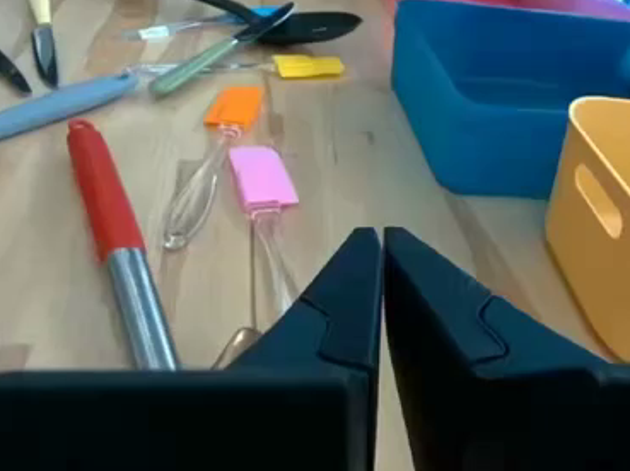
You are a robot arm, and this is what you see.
### If someone blew on the thin pale handle near <193, 200> from the side facing away from the middle of the photo, which way would it drift in the image, right or left?
right

### If y counts upward from the bottom of the image, does max(y of the metal shaft near <132, 282>, y of the thin pale handle near <193, 200>) equal the y of the metal shaft near <132, 282>?
no

### Would pushing the metal shaft near <132, 282> toward the gripper mean moving it rightward in the camera's view?
yes

### Which side of the thin pale handle near <193, 200> would you tap to send it away from the middle of the picture, left or right?
right

